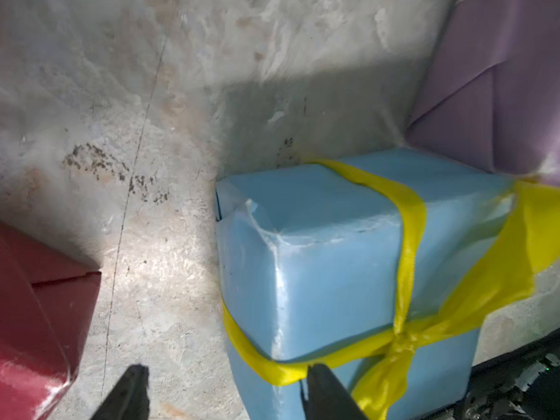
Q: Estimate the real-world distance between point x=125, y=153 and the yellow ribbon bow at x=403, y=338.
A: Roughly 6.7 in in a straight line.
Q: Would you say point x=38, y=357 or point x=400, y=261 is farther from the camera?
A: Point x=400, y=261 is further away.
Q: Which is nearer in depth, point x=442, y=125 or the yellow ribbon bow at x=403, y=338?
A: The nearer one is the yellow ribbon bow at x=403, y=338.
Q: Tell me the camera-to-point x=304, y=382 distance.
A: Around 6.2 in.
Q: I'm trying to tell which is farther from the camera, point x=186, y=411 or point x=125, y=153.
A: Looks like point x=186, y=411.
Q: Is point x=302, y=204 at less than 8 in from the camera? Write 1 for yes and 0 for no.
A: 1
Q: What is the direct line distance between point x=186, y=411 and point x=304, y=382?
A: It's about 5.4 in.
